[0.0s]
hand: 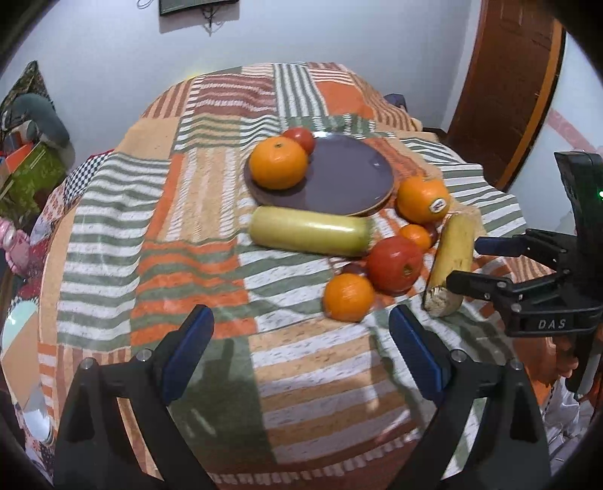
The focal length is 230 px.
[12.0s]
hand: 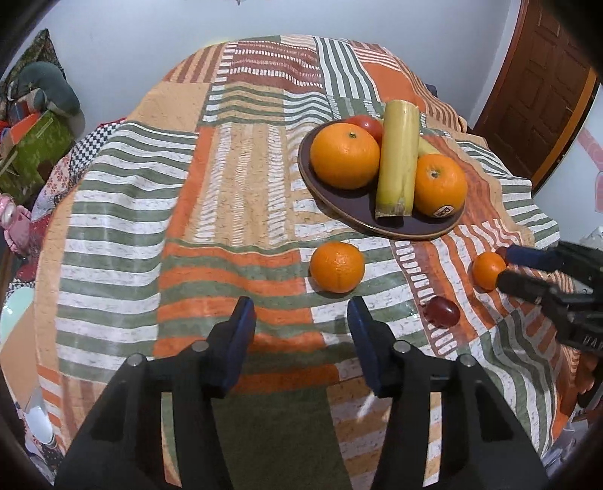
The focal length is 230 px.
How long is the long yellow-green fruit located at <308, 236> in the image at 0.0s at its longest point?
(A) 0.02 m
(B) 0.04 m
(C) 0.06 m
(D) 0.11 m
D

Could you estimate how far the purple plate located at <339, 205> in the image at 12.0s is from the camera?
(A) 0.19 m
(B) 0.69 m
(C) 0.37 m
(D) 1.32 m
A

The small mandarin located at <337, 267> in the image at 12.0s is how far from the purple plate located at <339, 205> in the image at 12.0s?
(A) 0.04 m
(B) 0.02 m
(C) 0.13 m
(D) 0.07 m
D

